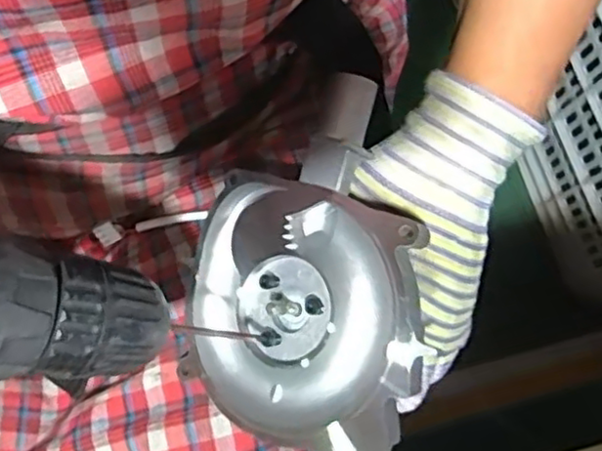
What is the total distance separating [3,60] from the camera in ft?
0.666

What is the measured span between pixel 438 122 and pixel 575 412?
0.785 meters

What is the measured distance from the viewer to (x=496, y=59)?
28.7 cm

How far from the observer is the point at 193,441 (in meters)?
0.299

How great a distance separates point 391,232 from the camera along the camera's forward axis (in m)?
0.261

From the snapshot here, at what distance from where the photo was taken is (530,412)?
97.0 centimetres

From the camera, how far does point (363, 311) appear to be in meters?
0.273

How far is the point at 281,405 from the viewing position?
0.935ft

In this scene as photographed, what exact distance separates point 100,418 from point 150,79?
0.566 feet

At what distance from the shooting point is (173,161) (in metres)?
0.313

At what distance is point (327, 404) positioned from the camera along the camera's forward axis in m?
0.273

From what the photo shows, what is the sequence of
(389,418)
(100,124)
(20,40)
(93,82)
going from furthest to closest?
(100,124) > (389,418) > (93,82) > (20,40)

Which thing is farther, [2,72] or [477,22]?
[477,22]

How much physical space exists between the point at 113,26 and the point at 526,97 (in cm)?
18.2

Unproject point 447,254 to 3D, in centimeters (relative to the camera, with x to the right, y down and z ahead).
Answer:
(6.2, 1.2, 29.0)

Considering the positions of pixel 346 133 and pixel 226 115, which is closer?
pixel 346 133

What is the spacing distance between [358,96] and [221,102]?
0.075m

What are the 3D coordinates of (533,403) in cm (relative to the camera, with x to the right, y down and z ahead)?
(32.1, 24.7, 97.3)

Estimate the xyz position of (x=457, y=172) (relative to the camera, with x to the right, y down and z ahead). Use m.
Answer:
(0.068, -0.024, 0.292)

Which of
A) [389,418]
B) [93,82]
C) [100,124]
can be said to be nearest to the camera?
[93,82]

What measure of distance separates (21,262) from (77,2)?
78mm

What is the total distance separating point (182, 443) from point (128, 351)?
103 millimetres

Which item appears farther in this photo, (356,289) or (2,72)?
(356,289)
